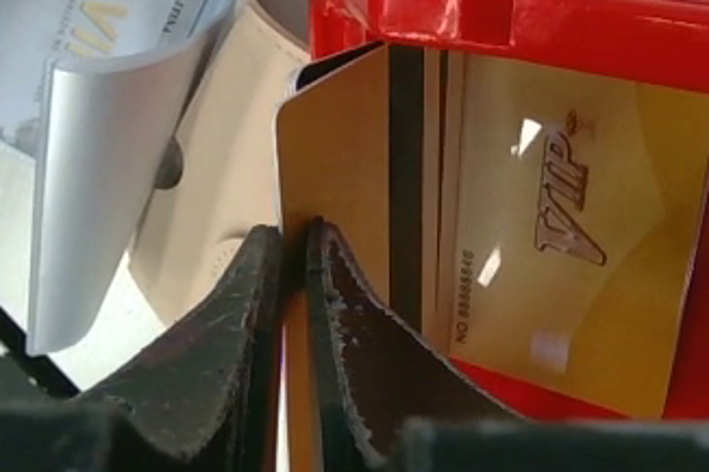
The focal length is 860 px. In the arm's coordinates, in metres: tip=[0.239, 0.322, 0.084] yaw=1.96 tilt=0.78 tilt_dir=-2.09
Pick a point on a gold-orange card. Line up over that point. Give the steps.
Gold-orange card: pixel (353, 144)
Going straight down, the gripper lands at: (449, 142)
Error right in the picture ≈ 0.009 m, ignoring height (the point only appears left of the landing spot because of the viewpoint)
Error up in the picture ≈ 0.019 m
Picture right, in the arm's axes = (cos(yaw), sin(yaw)) = (cos(1.96), sin(1.96)) = (-0.379, 0.925)
Picture up, in the arm's axes = (-sin(yaw), cos(yaw)) = (-0.925, -0.379)
Move = error right * picture right + error up * picture up = 0.009 * (-0.379, 0.925) + 0.019 * (-0.925, -0.379) = (-0.021, 0.001) m
Target = tip + move = (0.239, 0.322) + (-0.021, 0.001) = (0.218, 0.323) m
Length of the move = sqrt((-0.021)^2 + 0.001^2) = 0.021 m
Lined up already (within 0.02 m)? 0.021 >= 0.02, so no
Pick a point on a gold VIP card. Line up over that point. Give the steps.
Gold VIP card: pixel (581, 229)
Going straight down, the gripper lands at: (449, 142)
Error right in the picture ≈ 0.036 m
Error up in the picture ≈ -0.010 m
Picture right, in the arm's axes = (cos(yaw), sin(yaw)) = (cos(1.96), sin(1.96)) = (-0.379, 0.925)
Picture up, in the arm's axes = (-sin(yaw), cos(yaw)) = (-0.925, -0.379)
Move = error right * picture right + error up * picture up = 0.036 * (-0.379, 0.925) + (-0.010) * (-0.925, -0.379) = (-0.004, 0.037) m
Target = tip + move = (0.239, 0.322) + (-0.004, 0.037) = (0.235, 0.359) m
Length of the move = sqrt((-0.004)^2 + 0.037^2) = 0.037 m
Lined up already (within 0.02 m)? 0.037 >= 0.02, so no
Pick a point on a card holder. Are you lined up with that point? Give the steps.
Card holder: pixel (214, 172)
Going straight down, the gripper lands at: (449, 142)
Error right in the picture ≈ -0.070 m
Error up in the picture ≈ -0.020 m
Picture right, in the arm's axes = (cos(yaw), sin(yaw)) = (cos(1.96), sin(1.96)) = (-0.379, 0.925)
Picture up, in the arm's axes = (-sin(yaw), cos(yaw)) = (-0.925, -0.379)
Move = error right * picture right + error up * picture up = -0.070 * (-0.379, 0.925) + (-0.020) * (-0.925, -0.379) = (0.045, -0.057) m
Target = tip + move = (0.239, 0.322) + (0.045, -0.057) = (0.284, 0.265) m
Length of the move = sqrt(0.045^2 + (-0.057)^2) = 0.073 m
Lined up (within 0.02 m)? 0.073 >= 0.02, so no
